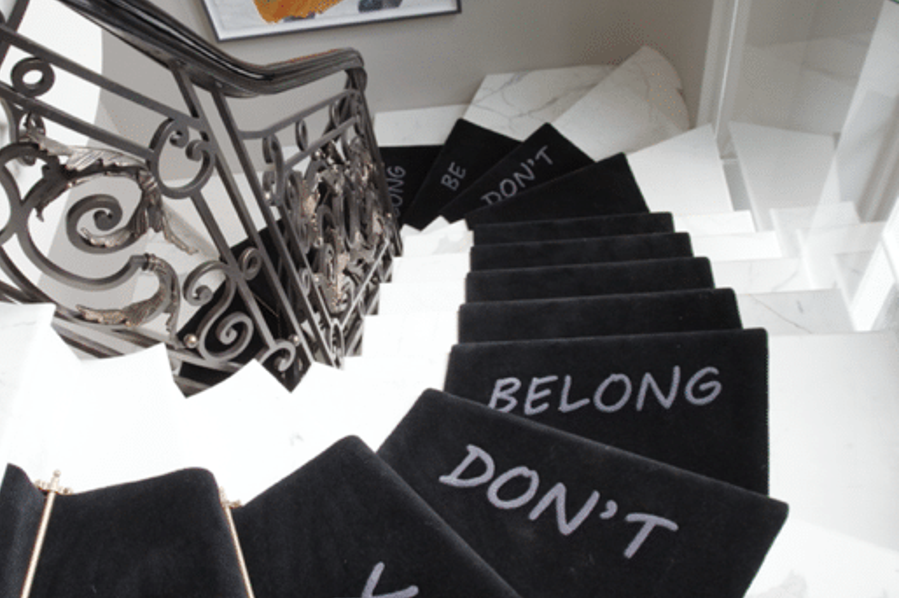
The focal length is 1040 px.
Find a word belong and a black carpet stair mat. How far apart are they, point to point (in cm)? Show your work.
Word belong: pixel (606, 392), depth ≈ 229.3 cm
Black carpet stair mat: pixel (635, 396), depth ≈ 225.7 cm
Gap across the image ≈ 5.6 cm
Depth gap = 229.3 − 225.7 = 3.6 cm
Distance = √(gap across the image² + depth gap²) = √(5.6² + 3.6²) = 6.7 cm
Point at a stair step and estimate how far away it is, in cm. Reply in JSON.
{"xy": [700, 250], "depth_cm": 327.7}
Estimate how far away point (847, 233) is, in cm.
276.5
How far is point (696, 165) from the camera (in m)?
3.902
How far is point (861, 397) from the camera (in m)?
2.052
